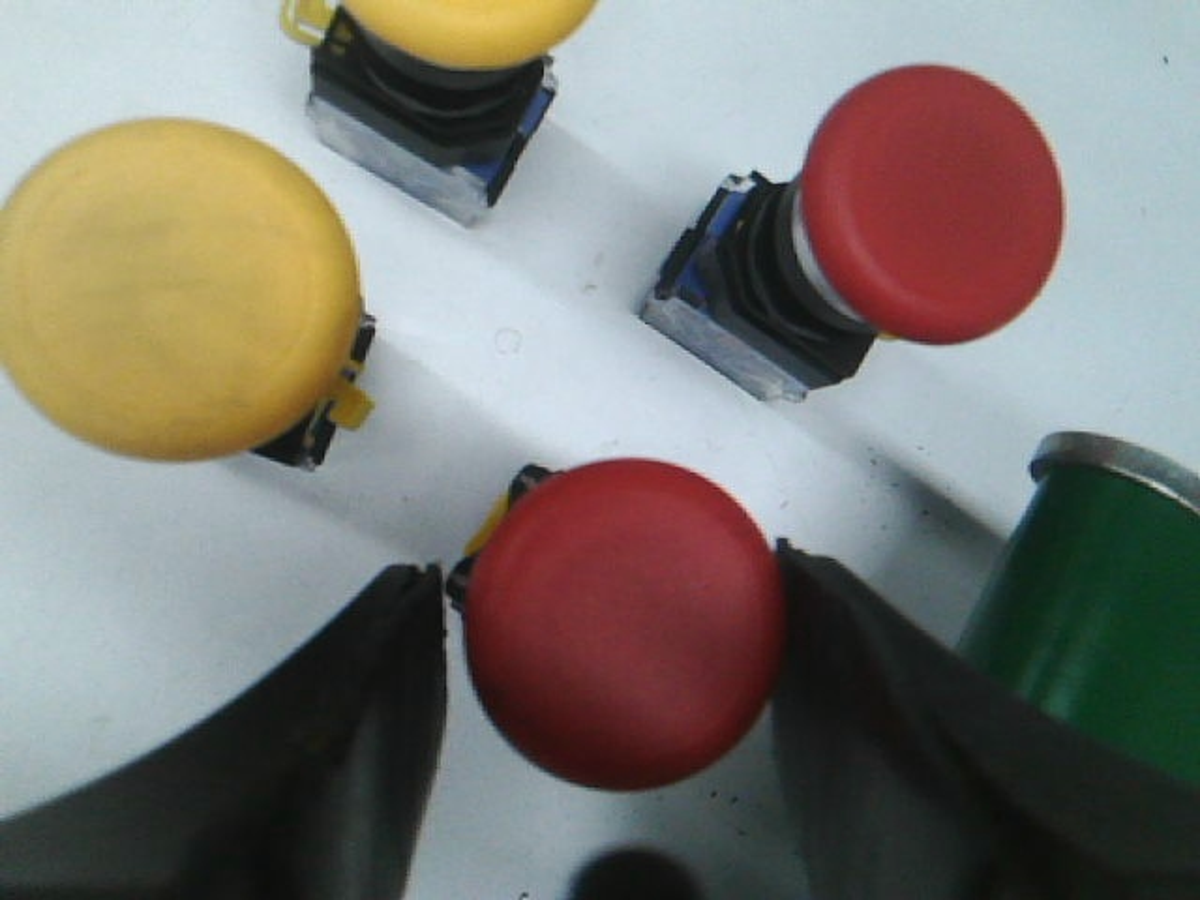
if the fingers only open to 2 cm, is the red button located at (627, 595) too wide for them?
yes
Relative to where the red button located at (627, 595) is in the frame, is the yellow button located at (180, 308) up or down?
up
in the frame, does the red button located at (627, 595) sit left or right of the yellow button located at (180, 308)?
right
